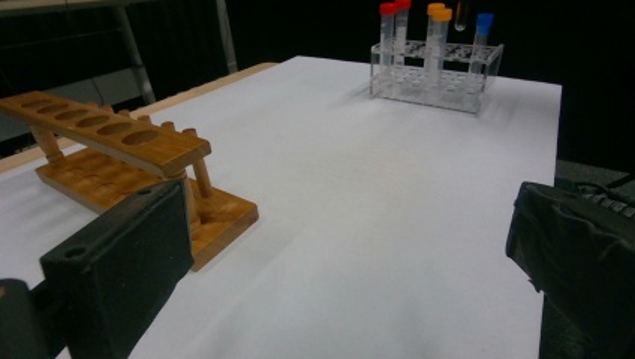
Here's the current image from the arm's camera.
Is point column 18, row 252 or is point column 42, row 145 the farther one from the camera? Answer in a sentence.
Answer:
Depth comparison of point column 18, row 252 and point column 42, row 145: the farther is point column 42, row 145.
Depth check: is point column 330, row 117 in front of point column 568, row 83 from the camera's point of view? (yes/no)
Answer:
Yes.
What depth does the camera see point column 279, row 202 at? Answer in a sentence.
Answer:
The range from the camera to point column 279, row 202 is 11.2 in.
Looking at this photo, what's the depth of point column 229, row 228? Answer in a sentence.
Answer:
Seen from the camera, point column 229, row 228 lies at a depth of 9.5 in.
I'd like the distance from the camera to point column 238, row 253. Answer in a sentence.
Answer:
The depth of point column 238, row 253 is 9.3 in.
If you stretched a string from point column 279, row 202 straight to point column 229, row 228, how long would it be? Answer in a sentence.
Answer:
A string stretched from point column 279, row 202 to point column 229, row 228 would measure 2.2 in.
